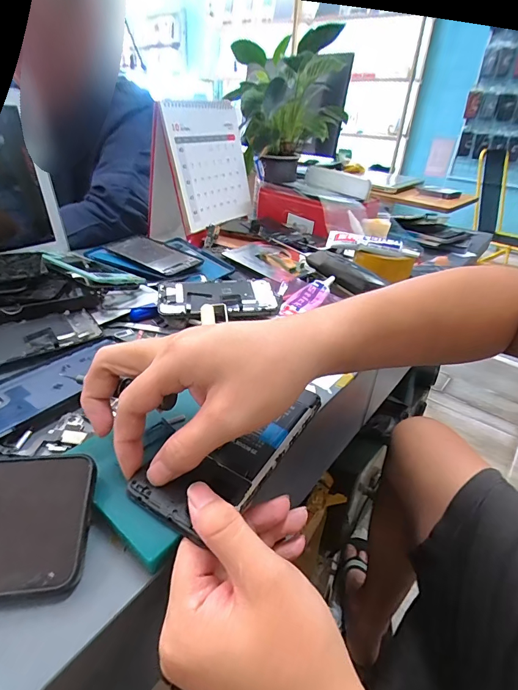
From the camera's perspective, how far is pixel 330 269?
556 millimetres

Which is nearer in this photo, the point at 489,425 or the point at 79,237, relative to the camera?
the point at 79,237

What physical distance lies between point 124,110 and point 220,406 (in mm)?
677

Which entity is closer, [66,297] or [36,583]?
[36,583]

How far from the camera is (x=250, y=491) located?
9.64 inches

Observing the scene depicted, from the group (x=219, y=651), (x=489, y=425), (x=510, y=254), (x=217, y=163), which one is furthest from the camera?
(x=510, y=254)

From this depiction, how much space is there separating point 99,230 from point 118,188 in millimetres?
79

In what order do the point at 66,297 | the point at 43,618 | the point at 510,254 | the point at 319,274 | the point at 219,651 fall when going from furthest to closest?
the point at 510,254 → the point at 319,274 → the point at 66,297 → the point at 43,618 → the point at 219,651

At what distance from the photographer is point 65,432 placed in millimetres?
298

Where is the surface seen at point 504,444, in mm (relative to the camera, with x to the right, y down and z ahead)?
(849, 345, 1305)

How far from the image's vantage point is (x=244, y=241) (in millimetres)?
673

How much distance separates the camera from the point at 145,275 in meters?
0.527

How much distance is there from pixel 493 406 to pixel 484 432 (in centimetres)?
15.9

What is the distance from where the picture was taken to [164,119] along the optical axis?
59.2cm

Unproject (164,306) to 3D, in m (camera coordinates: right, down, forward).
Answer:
(-0.113, -0.046, 0.448)

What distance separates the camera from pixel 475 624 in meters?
0.451

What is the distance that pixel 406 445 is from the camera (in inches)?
23.66

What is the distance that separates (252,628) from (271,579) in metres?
0.022

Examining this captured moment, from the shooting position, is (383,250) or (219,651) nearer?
(219,651)

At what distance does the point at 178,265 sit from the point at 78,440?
1.066 feet

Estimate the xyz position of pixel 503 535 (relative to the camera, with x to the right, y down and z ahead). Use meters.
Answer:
(0.307, 0.239, 0.475)

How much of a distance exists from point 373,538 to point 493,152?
2.455 metres

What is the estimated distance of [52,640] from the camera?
0.638 ft
